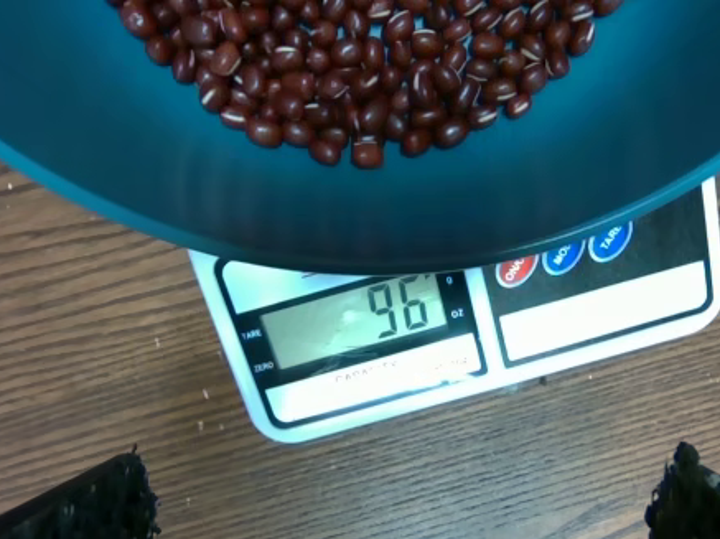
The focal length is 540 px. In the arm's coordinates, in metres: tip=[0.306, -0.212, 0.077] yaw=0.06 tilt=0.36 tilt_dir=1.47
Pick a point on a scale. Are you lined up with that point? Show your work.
Scale: pixel (356, 348)
Going straight down, the gripper lands at: (399, 386)
Gap right in the image ~ -0.012 m
Gap up in the image ~ 0.012 m
Image right, in the arm's axes = (cos(yaw), sin(yaw)) = (cos(0.06), sin(0.06)) = (0.998, 0.060)
Image up, in the arm's axes = (-sin(yaw), cos(yaw)) = (-0.060, 0.998)
Move = gap right * image right + gap up * image up = -0.012 * (0.998, 0.060) + 0.012 * (-0.060, 0.998) = (-0.013, 0.011) m
Goal = tip + move = (0.306, -0.212) + (-0.013, 0.011) = (0.293, -0.201) m
Length of the move = sqrt((-0.013)**2 + 0.011**2) = 0.017 m
Lined up (within 0.02 m)? 0.017 < 0.02, so yes
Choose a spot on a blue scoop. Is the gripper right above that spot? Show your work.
Blue scoop: pixel (697, 73)
Going straight down, the gripper lands at: (399, 386)
Gap right in the image ~ 0.051 m
Gap up in the image ~ 0.073 m
Image right, in the arm's axes = (cos(yaw), sin(yaw)) = (cos(0.06), sin(0.06)) = (0.998, 0.060)
Image up, in the arm's axes = (-sin(yaw), cos(yaw)) = (-0.060, 0.998)
Move = gap right * image right + gap up * image up = 0.051 * (0.998, 0.060) + 0.073 * (-0.060, 0.998) = (0.047, 0.076) m
Goal = tip + move = (0.306, -0.212) + (0.047, 0.076) = (0.353, -0.136) m
Length of the move = sqrt(0.047**2 + 0.076**2) = 0.089 m
Lined up (within 0.02 m)? 0.089 >= 0.02, so no
